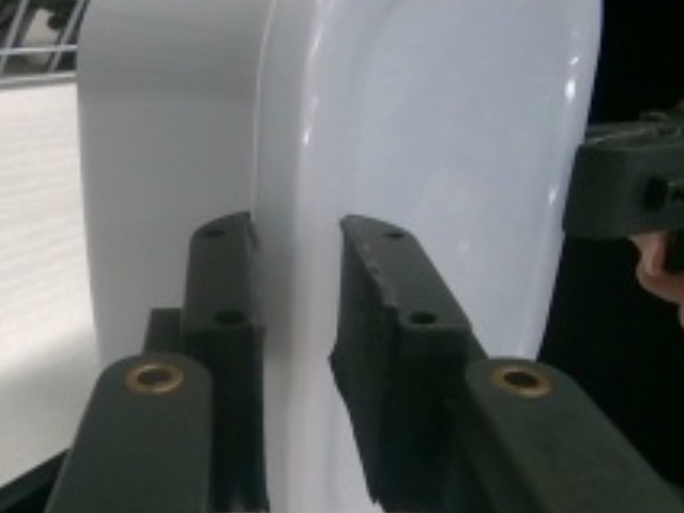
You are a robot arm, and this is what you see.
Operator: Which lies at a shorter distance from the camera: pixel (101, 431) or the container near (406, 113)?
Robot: The closer one is pixel (101, 431).
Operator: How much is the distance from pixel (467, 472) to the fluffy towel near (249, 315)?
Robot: The camera can't see the fluffy towel from here.
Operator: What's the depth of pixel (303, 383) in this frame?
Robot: Close to 12.1 cm.
